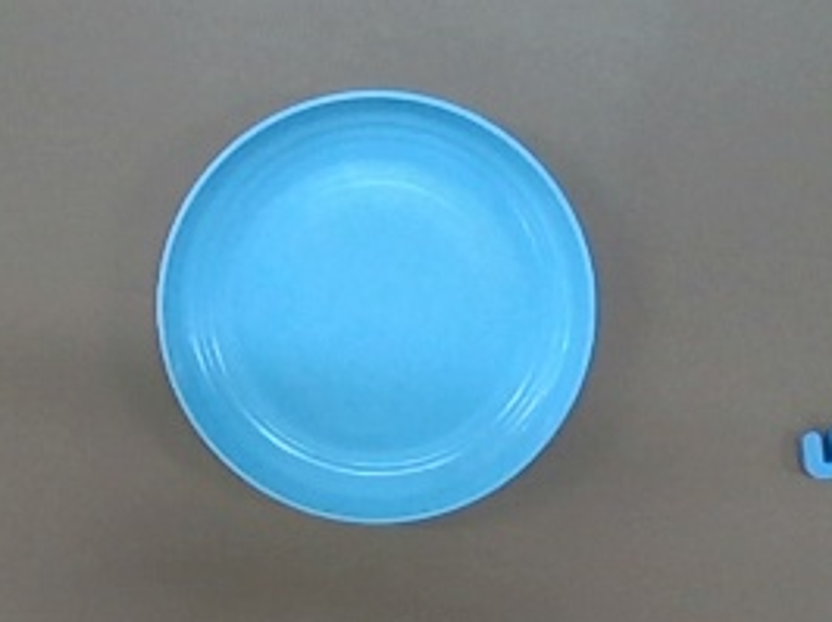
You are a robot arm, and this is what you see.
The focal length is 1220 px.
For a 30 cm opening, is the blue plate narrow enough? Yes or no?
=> yes
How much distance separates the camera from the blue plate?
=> 56.5 cm from the camera.
